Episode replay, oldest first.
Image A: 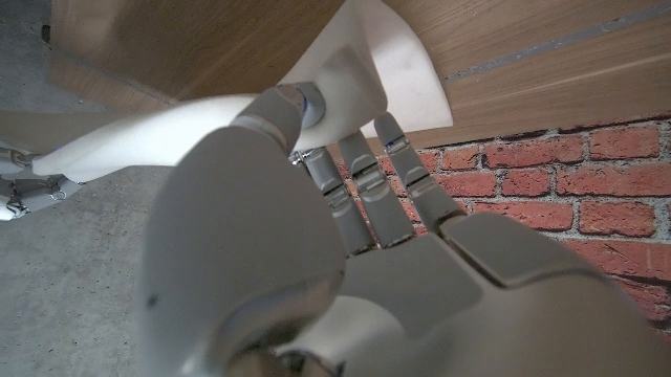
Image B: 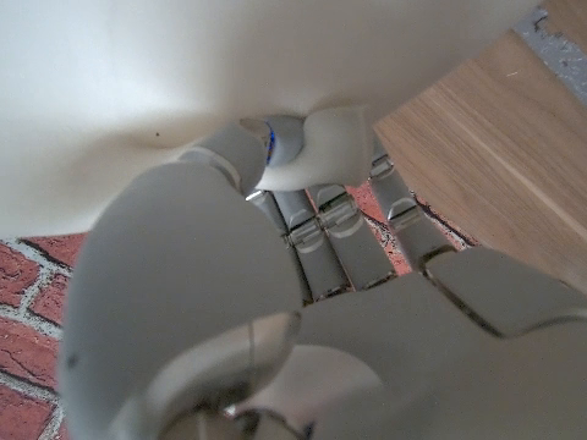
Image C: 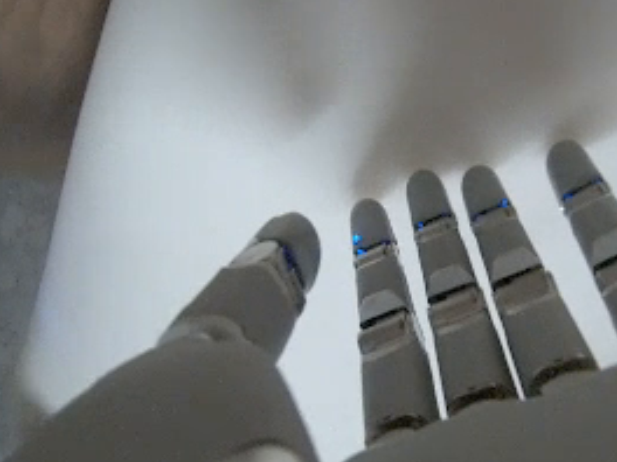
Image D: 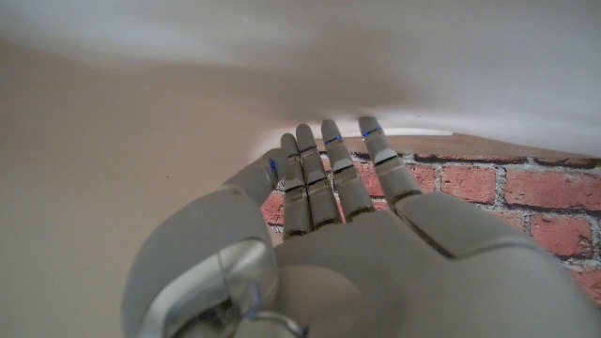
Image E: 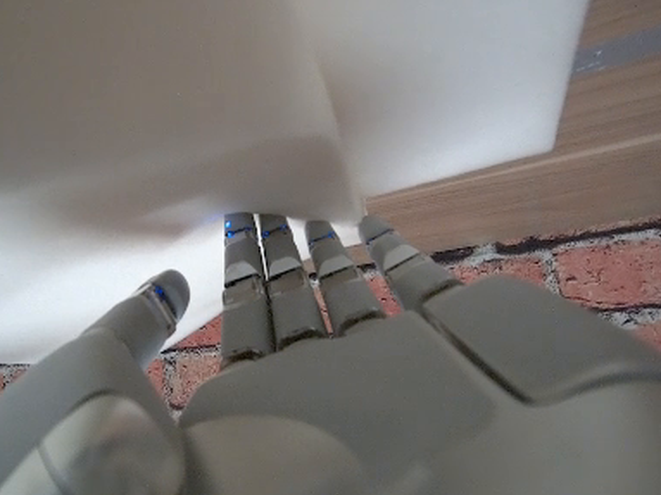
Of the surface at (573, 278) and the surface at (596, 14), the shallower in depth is the surface at (596, 14).
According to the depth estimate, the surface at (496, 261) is 456 mm from the camera.
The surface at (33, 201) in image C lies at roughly 744 mm from the camera.
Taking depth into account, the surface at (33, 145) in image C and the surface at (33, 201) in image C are 205 mm apart.
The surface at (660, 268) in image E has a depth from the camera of 434 mm.
